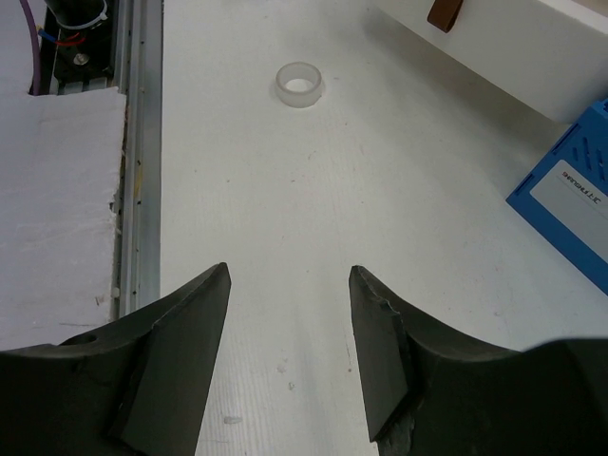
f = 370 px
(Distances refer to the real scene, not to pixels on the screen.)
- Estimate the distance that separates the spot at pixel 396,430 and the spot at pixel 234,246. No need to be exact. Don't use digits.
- Twenty-eight centimetres.
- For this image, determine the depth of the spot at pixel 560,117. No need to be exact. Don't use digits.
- Twenty-nine centimetres.
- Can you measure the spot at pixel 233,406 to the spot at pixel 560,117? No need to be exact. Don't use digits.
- Thirty-five centimetres.
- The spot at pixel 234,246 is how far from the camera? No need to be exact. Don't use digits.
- Thirty-five centimetres.
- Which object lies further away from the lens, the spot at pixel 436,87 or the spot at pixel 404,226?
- The spot at pixel 436,87.
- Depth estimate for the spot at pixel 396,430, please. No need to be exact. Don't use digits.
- Eight centimetres.
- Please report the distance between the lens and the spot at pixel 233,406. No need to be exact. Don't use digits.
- Twenty-nine centimetres.
